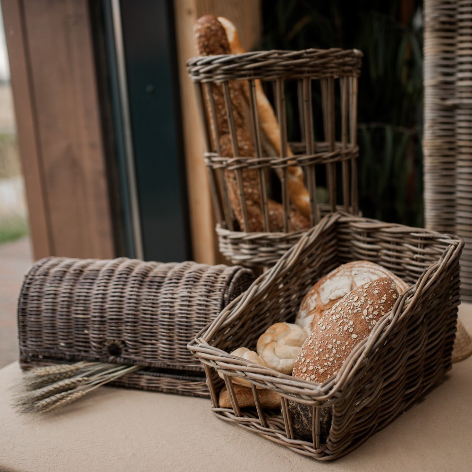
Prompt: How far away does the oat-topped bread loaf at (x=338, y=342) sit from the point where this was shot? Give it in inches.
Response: 42.3 in

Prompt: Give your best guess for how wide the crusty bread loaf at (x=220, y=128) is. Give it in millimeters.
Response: 66 mm

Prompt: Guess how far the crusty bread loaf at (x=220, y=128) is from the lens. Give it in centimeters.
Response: 146.9 cm

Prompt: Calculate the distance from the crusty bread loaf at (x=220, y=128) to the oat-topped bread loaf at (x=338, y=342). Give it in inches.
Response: 21.8 in

